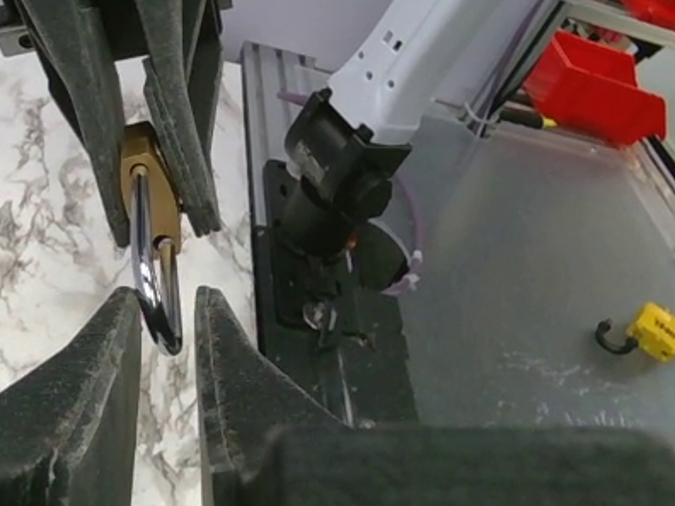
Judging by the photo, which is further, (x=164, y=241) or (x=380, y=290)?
(x=380, y=290)

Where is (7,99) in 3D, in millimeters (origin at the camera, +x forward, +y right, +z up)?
(634, -303, 141)

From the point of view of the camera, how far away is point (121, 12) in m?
0.208

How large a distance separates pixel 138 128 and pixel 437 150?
0.703 metres

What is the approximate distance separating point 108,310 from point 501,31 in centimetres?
83.3

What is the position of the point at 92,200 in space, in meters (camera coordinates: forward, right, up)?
(0.597, -0.206, 0.044)

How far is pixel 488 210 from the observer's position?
825mm

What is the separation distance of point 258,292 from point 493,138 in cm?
44.9

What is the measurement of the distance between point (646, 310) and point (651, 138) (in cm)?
43.5

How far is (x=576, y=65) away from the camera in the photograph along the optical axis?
3.515 ft

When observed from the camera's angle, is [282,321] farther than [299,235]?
No

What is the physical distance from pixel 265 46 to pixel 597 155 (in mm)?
456

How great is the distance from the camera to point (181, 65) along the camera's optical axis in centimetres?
18.4

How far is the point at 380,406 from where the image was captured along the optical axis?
0.579 metres

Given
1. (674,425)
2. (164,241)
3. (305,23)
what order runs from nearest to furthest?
(164,241), (674,425), (305,23)

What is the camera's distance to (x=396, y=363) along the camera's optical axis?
0.614 metres

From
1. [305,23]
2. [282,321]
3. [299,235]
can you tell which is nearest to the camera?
[282,321]

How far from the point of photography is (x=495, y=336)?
0.690 meters

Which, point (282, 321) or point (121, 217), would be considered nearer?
point (121, 217)

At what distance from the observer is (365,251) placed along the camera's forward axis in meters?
0.687

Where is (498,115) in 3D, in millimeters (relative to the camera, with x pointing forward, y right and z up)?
(950, 193, 171)

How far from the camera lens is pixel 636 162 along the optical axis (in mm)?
1046

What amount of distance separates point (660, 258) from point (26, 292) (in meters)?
0.698
